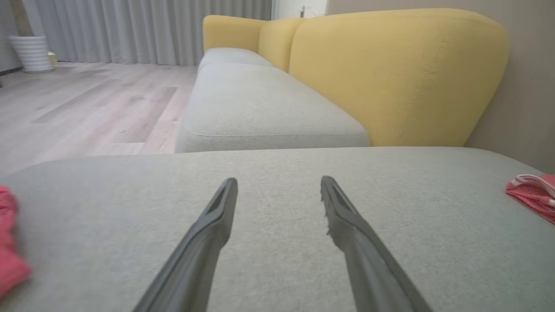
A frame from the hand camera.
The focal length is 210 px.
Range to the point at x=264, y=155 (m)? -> Maybe 0.374 meters.
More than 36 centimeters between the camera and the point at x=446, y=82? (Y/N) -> Y
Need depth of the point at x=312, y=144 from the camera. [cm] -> Estimated at 57.9 centimeters.
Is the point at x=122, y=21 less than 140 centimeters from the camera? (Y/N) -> N
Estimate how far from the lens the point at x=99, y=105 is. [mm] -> Somewhere near 1504 millimeters.
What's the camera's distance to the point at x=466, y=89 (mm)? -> Looks like 548 millimeters.
